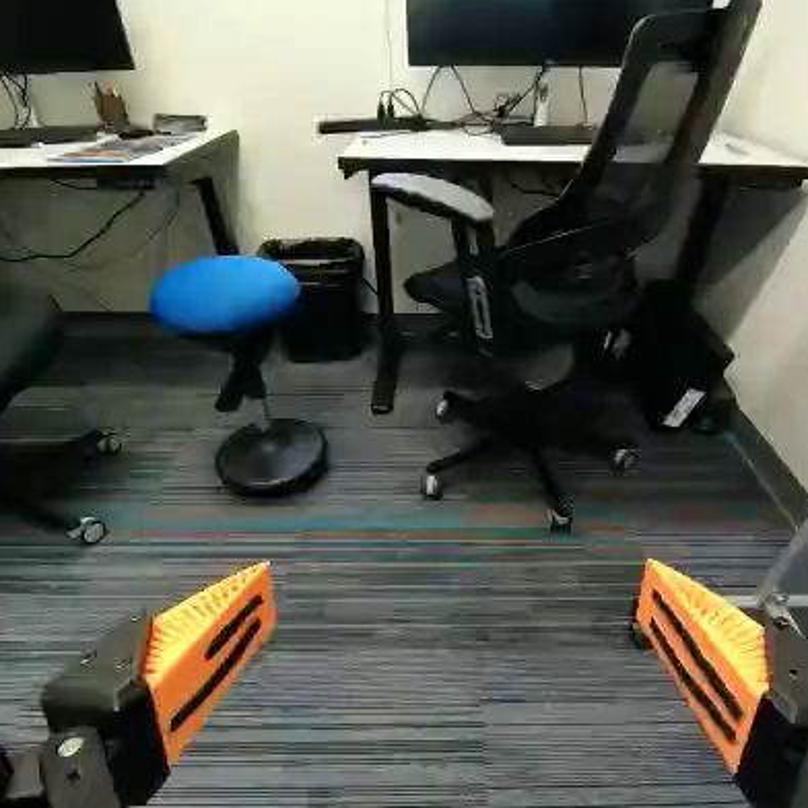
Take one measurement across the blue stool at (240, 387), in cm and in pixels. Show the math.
Actual size ~ 60.6 cm
Endpoints: (217, 256), (260, 495)
Apparent size = sqrt((260 - 217)**2 + (495 - 256)**2) = 243 px
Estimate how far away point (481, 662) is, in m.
1.044
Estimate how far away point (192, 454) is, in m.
1.560
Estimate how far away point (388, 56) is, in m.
1.527
